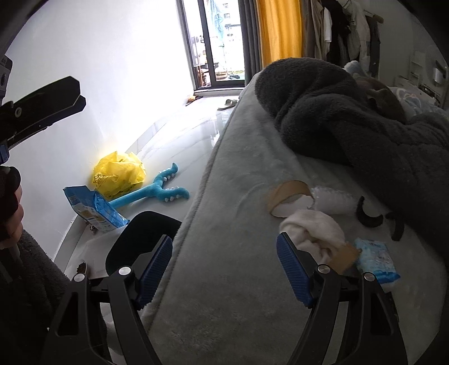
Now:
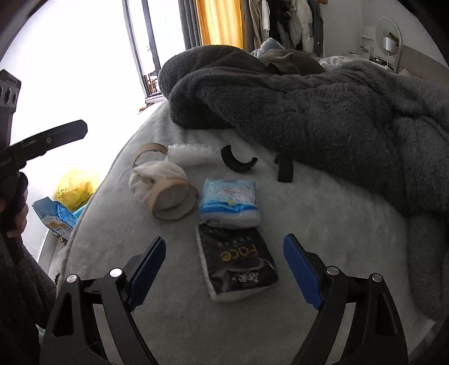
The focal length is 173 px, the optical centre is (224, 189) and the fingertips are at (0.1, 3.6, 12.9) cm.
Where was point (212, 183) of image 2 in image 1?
[365, 246]
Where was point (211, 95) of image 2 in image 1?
[350, 134]
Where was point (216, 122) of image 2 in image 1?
[329, 154]
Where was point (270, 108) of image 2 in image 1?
[396, 165]
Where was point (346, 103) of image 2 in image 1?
[440, 173]
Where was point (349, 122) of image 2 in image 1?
[443, 195]
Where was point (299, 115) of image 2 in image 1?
[413, 178]
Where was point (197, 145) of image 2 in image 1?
[341, 194]
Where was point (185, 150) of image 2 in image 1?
[333, 199]
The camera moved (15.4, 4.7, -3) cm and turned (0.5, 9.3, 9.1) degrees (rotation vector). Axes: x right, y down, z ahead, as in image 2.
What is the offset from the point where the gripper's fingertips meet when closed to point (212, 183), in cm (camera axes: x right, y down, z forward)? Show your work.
In image 1: (365, 246)
Lens distortion: too large to triangulate
Depth by eye ≈ 18.6 cm
Right of the camera = (x − centre x) × depth ÷ focal length = (212 − 224) × 18.6 ÷ 173 = -1.3 cm
Down from the camera = (y − centre y) × depth ÷ focal length = (183 − 189) × 18.6 ÷ 173 = -0.6 cm
Offset = (right, down, depth) − fingertips = (-1.3, -0.6, 18.6) − (0.1, 3.6, 12.9) = (-1.4, -4.2, 5.7) cm
Between the fingers? no
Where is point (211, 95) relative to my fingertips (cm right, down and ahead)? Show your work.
In image 1: (350, 134)
Lens distortion: too large to triangulate
Depth by eye ≈ 24.7 cm
Right of the camera ≈ -2.1 cm
Down from the camera ≈ -14.9 cm
Offset = (right, down, depth) − fingertips = (-2.1, -14.9, 24.7) − (0.1, 3.6, 12.9) = (-2.2, -18.5, 11.8) cm
Between the fingers? no
